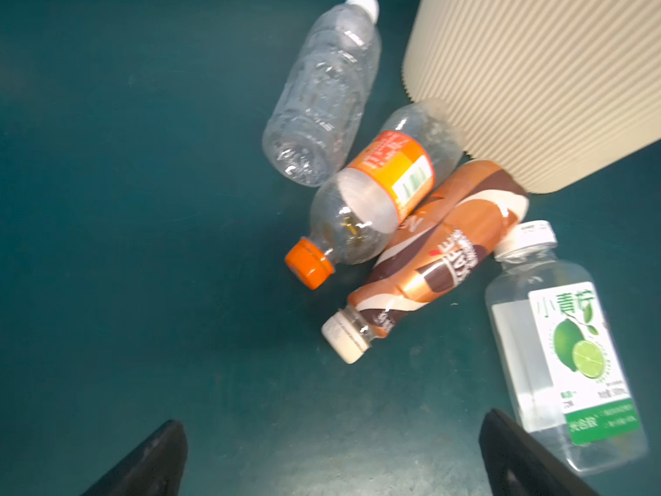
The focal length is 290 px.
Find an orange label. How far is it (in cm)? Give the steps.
Location: (393, 160)
Endpoints: (372, 142), (423, 198)
Size in the image = sqrt((423 - 372)^2 + (198 - 142)^2) = 76 px
Real size: about 5.0 cm
Distance from the camera = focal length * real size / size in the image = 290 * 5.0 / 76 = 19.1 cm
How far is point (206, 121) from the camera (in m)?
0.25
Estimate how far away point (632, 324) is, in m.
0.25
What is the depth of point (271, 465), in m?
0.20
